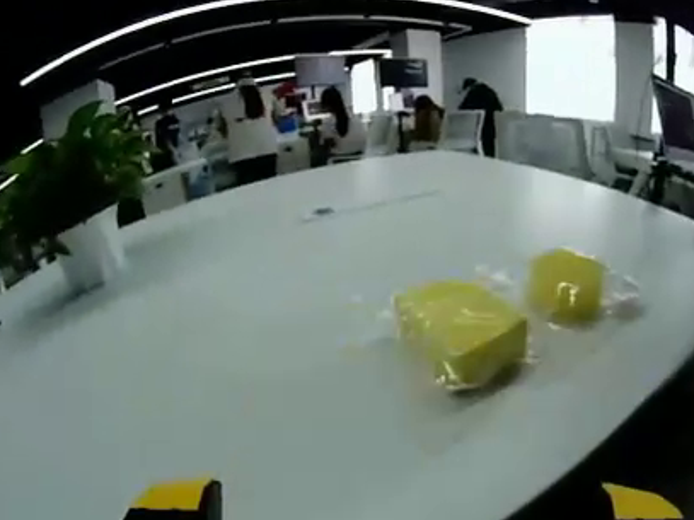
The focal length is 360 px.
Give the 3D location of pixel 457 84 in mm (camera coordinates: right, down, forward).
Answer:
(1849, -3292, 5843)

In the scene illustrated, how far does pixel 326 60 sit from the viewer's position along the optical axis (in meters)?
3.174

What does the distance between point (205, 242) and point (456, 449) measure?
58.2 cm

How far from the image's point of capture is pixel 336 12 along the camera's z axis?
459.4 cm

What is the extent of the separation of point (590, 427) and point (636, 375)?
0.245 feet

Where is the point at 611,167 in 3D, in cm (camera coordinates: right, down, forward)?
(171.8, -70.9, 190.5)

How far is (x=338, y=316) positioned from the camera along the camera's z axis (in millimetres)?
345

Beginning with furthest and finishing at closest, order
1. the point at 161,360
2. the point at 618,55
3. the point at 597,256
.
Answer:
1. the point at 618,55
2. the point at 597,256
3. the point at 161,360

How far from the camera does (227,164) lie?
2.953m

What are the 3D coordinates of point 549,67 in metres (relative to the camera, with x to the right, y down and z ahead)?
(2.803, -3.050, 4.228)

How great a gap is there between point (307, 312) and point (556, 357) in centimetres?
23.5

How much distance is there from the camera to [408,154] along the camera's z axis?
128.3 cm

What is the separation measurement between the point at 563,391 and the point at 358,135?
2852 millimetres

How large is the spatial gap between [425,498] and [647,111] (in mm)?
5237

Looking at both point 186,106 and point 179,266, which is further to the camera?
point 186,106

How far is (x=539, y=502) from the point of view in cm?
14.1

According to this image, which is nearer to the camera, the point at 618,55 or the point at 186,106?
the point at 618,55

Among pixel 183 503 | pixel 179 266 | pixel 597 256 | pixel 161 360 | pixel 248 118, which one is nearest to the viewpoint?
pixel 183 503

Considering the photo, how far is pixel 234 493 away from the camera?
17.8 cm

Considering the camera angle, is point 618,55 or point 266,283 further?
point 618,55

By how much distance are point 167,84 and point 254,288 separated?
670.9 centimetres

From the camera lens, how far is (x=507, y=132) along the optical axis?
144.0cm

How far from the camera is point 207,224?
76.4 cm
